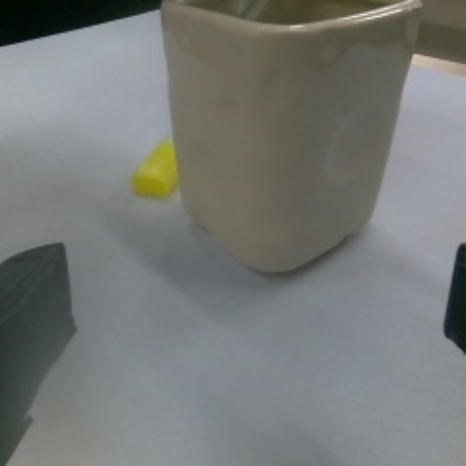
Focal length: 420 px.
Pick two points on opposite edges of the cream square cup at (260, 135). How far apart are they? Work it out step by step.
Physical size ≈ 9.2 cm
Opposite edges: (173, 135), (391, 135)
Size in pixels = 391 - 173 = 218 px
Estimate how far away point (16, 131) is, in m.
0.328
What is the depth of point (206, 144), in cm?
17.1
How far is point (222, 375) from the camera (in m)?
0.156
